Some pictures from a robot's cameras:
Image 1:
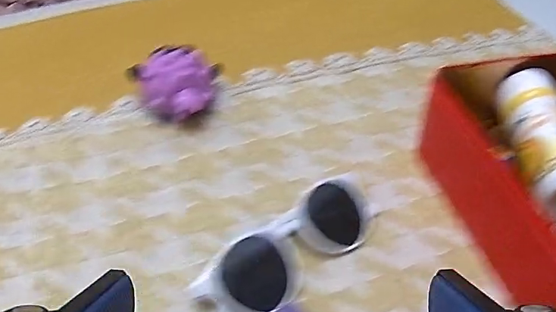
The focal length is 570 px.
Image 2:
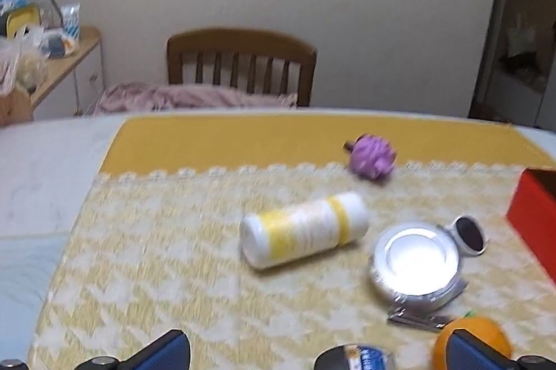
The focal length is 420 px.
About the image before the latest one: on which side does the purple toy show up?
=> Left
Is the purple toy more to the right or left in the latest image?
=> Right
